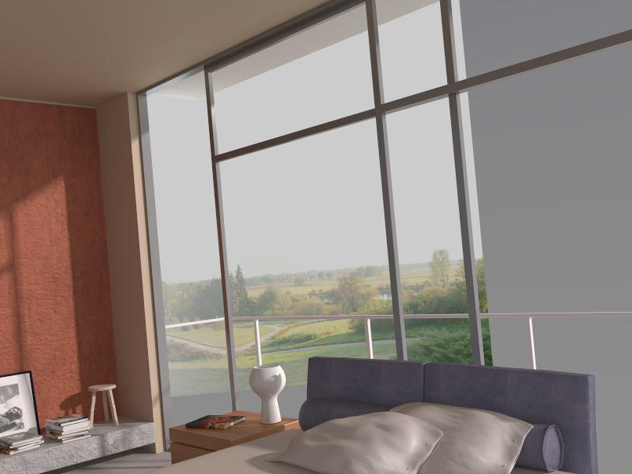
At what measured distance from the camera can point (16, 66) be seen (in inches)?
201

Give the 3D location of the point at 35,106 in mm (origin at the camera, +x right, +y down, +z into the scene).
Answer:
(-2468, -1151, 6057)

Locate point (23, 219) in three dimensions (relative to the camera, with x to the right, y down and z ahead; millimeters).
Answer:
(-2508, -148, 5884)

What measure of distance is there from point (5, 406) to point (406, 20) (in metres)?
21.0

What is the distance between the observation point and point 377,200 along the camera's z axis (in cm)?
2344

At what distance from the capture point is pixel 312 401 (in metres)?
3.85

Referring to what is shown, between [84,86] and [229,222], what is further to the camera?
[229,222]

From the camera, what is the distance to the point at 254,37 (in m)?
4.97

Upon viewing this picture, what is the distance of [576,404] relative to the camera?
294 cm

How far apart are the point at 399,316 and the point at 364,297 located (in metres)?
19.2

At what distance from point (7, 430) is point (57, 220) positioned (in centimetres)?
182

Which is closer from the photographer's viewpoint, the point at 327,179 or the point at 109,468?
the point at 109,468

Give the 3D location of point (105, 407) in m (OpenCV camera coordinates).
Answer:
(-1.87, 1.51, 6.08)

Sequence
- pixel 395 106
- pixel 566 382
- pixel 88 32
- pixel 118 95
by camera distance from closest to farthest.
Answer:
pixel 566 382
pixel 395 106
pixel 88 32
pixel 118 95

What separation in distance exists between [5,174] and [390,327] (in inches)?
730

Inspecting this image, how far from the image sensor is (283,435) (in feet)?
12.6

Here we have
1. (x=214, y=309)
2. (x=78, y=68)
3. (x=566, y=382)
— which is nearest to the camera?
(x=566, y=382)

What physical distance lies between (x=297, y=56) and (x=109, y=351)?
315 centimetres

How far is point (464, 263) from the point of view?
3.85m

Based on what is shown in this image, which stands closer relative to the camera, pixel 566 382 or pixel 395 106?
pixel 566 382

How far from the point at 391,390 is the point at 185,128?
66.9ft

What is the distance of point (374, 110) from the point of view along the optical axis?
427cm

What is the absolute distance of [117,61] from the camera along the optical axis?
5.21 metres
